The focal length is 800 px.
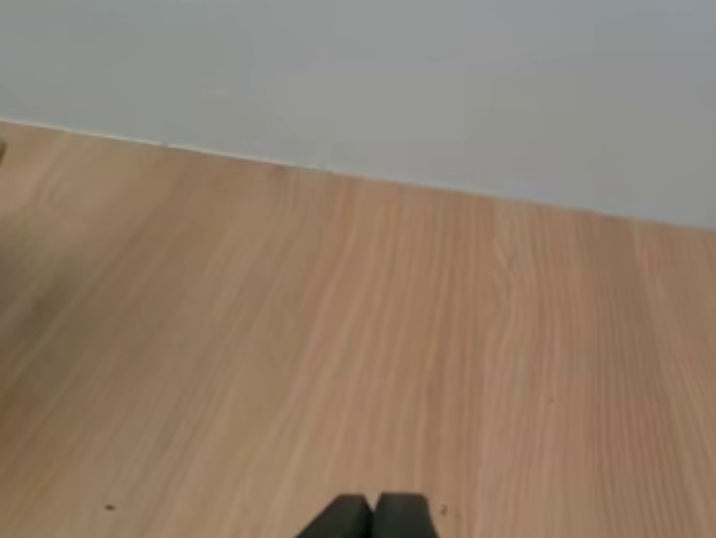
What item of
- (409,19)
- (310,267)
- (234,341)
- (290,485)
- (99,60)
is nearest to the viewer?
(290,485)

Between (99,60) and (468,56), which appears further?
(99,60)

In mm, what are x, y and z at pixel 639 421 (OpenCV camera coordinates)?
(118, 64, 319)

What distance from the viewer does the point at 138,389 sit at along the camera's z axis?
1.055 ft

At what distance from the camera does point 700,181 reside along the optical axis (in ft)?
1.49

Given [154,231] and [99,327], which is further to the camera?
[154,231]

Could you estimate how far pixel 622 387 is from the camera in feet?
1.11

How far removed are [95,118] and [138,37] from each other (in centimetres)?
6.0

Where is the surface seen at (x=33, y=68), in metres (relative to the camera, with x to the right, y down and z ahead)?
(-0.184, -0.114, 0.492)

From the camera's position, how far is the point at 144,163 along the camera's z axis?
0.48 metres

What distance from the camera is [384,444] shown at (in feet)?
0.99

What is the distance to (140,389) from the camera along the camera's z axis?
322mm

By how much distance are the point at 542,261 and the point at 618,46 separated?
0.410 ft

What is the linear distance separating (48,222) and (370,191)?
17.0cm

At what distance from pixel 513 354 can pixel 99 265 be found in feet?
0.65

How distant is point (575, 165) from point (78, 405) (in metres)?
0.30

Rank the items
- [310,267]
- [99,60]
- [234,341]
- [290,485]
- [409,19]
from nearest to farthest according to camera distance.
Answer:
[290,485], [234,341], [310,267], [409,19], [99,60]

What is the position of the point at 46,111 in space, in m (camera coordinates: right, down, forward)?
(-0.182, -0.092, 0.505)

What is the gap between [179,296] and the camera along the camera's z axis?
1.229 feet

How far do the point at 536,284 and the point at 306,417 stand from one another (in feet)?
0.50

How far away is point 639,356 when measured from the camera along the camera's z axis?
35.7cm

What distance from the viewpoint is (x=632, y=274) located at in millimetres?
416

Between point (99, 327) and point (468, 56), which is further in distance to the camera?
point (468, 56)
